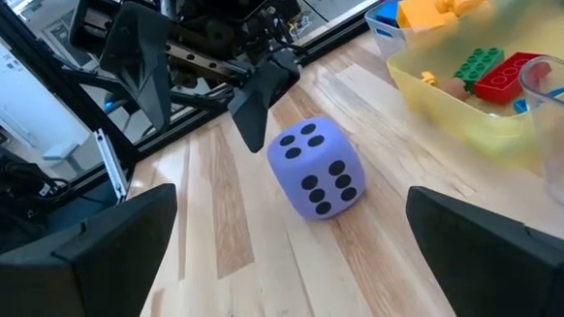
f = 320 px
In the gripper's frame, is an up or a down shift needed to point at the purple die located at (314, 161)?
down
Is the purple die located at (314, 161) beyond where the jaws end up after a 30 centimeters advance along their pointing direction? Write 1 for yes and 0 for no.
0
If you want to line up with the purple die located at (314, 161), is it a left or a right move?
right
